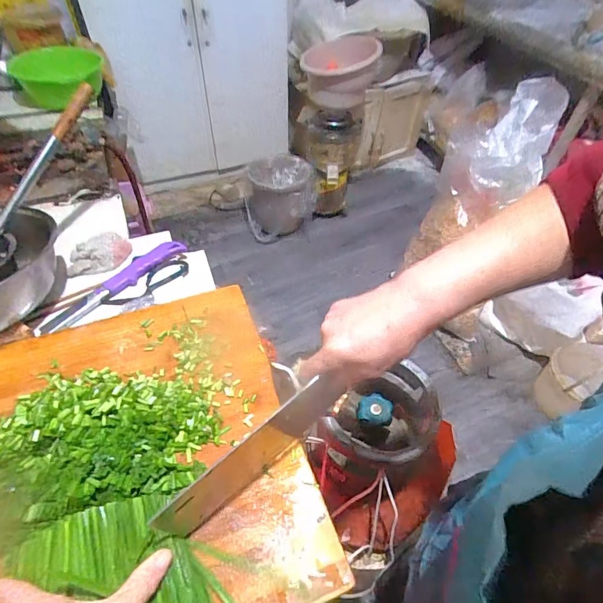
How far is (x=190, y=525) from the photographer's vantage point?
370mm

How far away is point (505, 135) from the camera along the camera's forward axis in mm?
1268

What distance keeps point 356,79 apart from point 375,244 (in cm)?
70.0

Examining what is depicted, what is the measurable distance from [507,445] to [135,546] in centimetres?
122.0

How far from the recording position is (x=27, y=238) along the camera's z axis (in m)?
0.710

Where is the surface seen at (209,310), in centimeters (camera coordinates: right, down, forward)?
(-12.6, 1.3, 53.3)

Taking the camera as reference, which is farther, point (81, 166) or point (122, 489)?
point (81, 166)

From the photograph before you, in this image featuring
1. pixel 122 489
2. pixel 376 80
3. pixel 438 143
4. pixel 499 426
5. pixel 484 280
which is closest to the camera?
pixel 484 280

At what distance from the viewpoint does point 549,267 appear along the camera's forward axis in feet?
1.074

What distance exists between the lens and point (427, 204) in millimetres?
2080

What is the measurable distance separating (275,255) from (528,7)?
1504 millimetres

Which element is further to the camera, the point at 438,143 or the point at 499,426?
the point at 438,143

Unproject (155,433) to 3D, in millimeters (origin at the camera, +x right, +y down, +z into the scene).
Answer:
(-153, 138, 410)

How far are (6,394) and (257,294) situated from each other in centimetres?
114.1

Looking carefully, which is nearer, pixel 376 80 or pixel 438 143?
pixel 376 80

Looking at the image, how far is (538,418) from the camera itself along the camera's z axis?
1.285 metres

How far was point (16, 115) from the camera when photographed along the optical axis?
108.4 cm

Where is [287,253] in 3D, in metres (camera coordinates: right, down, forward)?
(-0.062, -0.209, 1.685)

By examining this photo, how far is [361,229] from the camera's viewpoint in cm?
187.9

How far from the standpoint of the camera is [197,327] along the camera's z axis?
0.515 metres

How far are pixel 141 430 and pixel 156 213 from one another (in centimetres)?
152.0

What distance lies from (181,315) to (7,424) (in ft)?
0.715

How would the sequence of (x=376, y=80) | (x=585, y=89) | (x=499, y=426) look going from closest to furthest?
(x=499, y=426) < (x=585, y=89) < (x=376, y=80)
